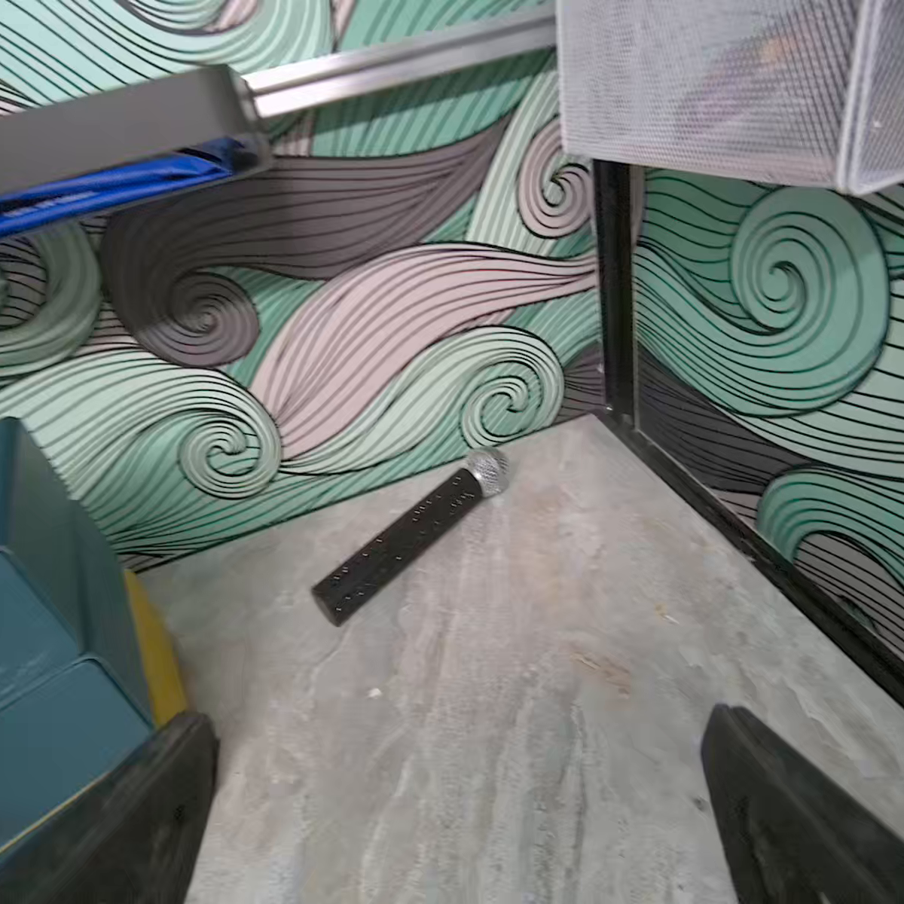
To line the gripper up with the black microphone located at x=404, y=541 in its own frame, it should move 0.045 m to the left and 0.200 m down.
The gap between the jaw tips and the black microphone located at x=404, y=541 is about 0.387 m.
